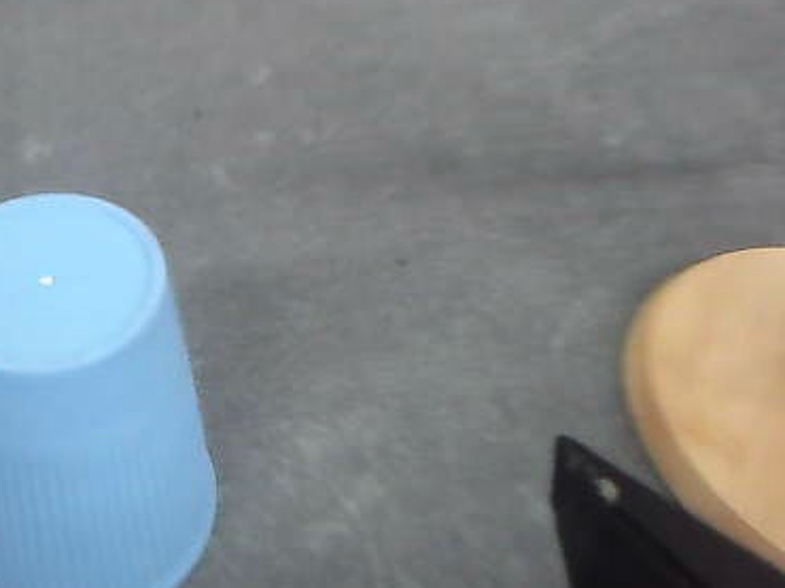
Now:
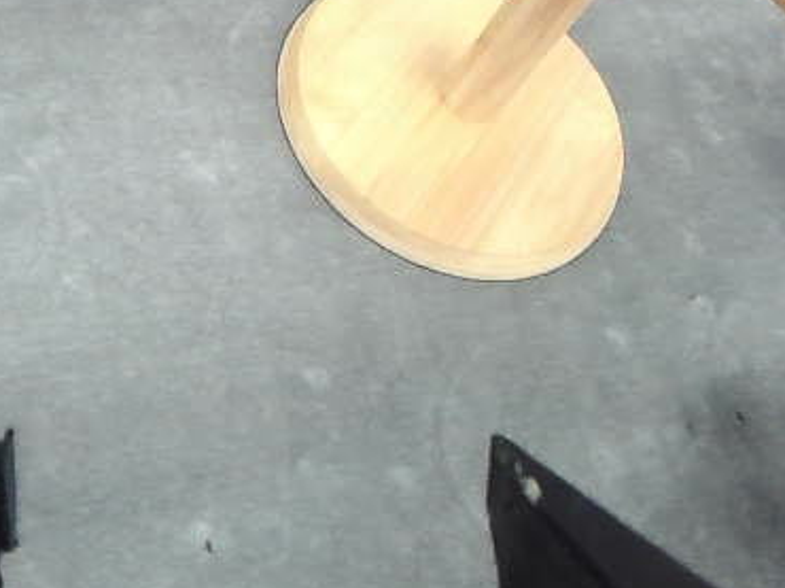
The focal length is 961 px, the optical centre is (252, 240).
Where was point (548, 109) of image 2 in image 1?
out of view
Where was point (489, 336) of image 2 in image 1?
out of view
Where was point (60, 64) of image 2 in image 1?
[371, 389]
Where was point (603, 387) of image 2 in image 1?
out of view
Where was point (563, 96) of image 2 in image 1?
out of view
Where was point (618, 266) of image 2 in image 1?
out of view
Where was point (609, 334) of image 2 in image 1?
out of view
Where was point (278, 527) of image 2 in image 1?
out of view
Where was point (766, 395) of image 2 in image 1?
out of view
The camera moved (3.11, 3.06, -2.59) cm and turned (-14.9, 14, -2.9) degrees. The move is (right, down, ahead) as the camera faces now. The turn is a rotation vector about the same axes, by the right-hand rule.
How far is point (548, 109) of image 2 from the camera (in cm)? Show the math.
Same point in image 1: out of view, so can't triangulate
Depth: about 41.3 cm
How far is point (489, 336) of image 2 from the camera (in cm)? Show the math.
Same point in image 1: out of view, so can't triangulate
Depth: about 36.6 cm
